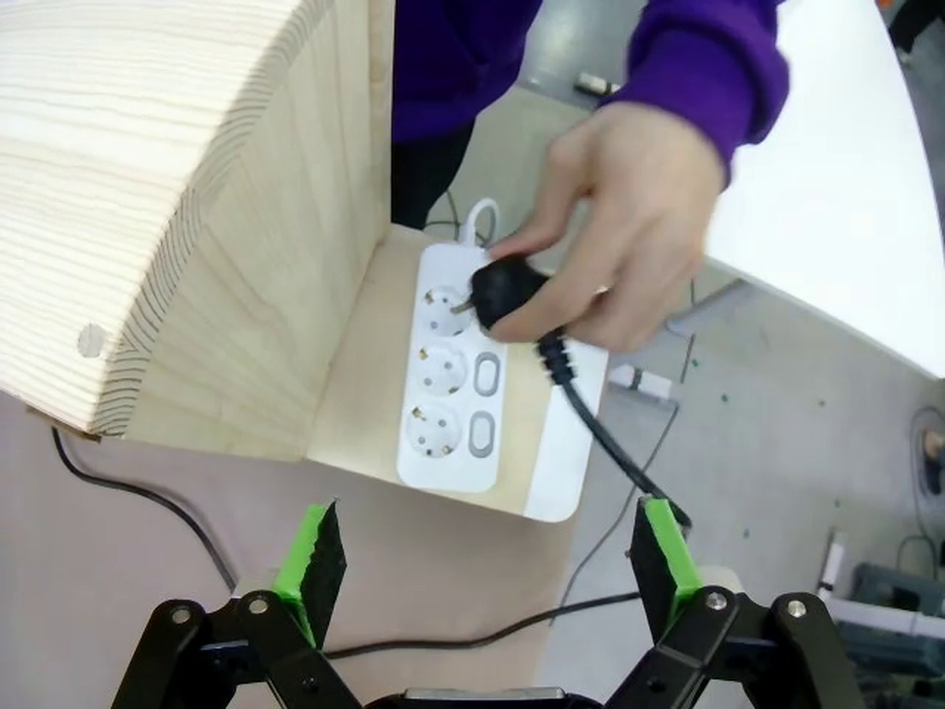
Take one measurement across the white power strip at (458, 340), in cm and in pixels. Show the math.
Real span: about 17.6 cm
Opposite edges: (445, 489), (467, 245)
Apparent span = sqrt((467 - 445)^2 + (489 - 245)^2) = 245 px
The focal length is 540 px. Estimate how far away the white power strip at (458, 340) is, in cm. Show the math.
Depth = focal length * real span / apparent span = 540 * 17.6 / 245 = 38.8 cm
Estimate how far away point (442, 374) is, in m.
0.367
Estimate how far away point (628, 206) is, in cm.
22.0
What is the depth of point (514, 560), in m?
0.433
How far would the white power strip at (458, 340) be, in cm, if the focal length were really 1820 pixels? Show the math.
Depth = focal length * real span / apparent span = 1820 * 17.6 / 245 = 130.7 cm
